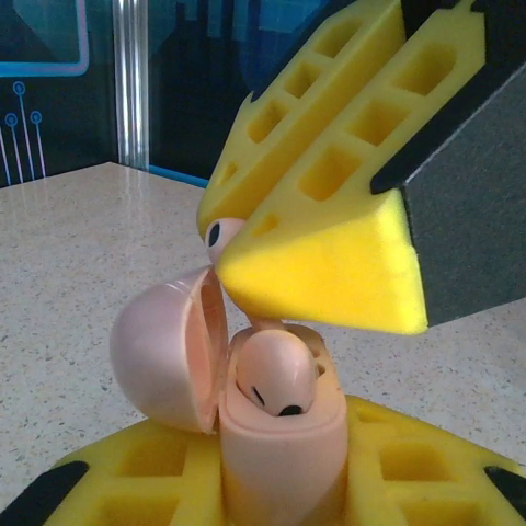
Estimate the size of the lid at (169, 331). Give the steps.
True size ≈ 2.3 cm
Edge pixels: (163, 423), (173, 279)
Apparent size = √((173 − 163)² + (423 − 279)²) = 144 px
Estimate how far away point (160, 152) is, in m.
0.760
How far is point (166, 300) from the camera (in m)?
0.066
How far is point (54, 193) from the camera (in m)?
0.577
